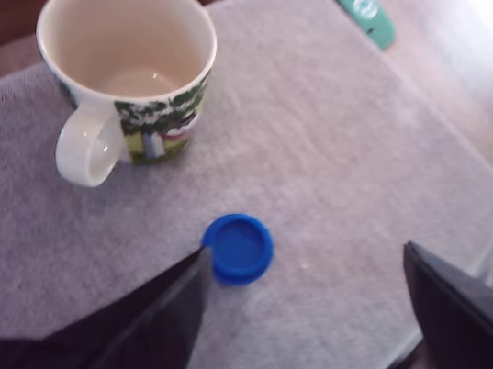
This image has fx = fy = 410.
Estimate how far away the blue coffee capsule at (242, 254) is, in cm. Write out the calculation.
True size ≈ 3.5 cm
Opposite edges: (226, 215), (253, 281)
Apparent size = √((253 − 226)² + (281 − 215)²) = 71 px
Depth = focal length × true size / apparent size = 410 × 3.5 / 71 = 20.2 cm
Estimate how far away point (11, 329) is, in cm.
19.9
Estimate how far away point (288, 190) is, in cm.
27.1
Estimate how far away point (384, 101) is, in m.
0.326
